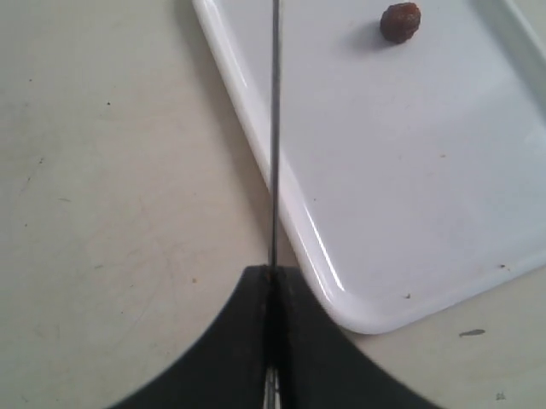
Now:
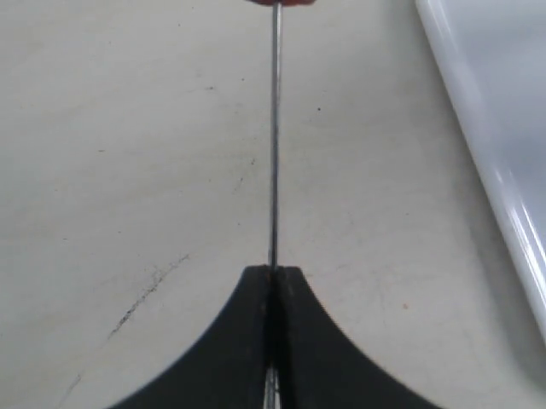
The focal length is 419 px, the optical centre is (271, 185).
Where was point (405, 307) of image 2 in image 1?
[194, 281]
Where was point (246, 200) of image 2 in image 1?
[34, 199]
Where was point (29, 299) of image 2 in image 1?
out of view
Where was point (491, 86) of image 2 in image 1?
[263, 74]
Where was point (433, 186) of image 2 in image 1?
[217, 165]
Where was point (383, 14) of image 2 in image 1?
[167, 14]
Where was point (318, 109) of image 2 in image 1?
[108, 103]
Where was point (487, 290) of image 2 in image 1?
[265, 253]
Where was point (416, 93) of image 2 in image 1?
[200, 83]
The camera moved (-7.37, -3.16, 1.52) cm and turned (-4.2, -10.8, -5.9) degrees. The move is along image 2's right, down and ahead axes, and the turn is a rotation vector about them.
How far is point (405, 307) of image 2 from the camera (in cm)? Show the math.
Match in image 1: (194, 281)
Lens distortion: small
With the camera's turn undone = (194, 281) rotated by (4.2, 10.8, 5.9) degrees = (267, 244)
Parallax in x = 267 − 405 = -138 px
Pixels from centre = 267 − 271 = -4 px
Depth = (focal length × move right − pixels from centre × move ahead) / parallax = (419 × (-7.37) − (-4) × 1.52) / (-138) = (-3088.03 − (-6.08)) / (-138) = -3081.95 / (-138) = 22.3 cm
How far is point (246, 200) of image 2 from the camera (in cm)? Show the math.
Match in image 1: (34, 199)
Lens distortion: small
With the camera's turn undone = (34, 199) rotated by (4.2, 10.8, 5.9) degrees = (130, 150)
Parallax in x = 130 − 246 = -116 px
Pixels from centre = 130 − 271 = -141 px
Depth = (focal length × move right − pixels from centre × move ahead) / parallax = (419 × (-7.37) − (-141) × 1.52) / (-116) = (-3088.03 − (-214.32)) / (-116) = -2873.71 / (-116) = 24.8 cm
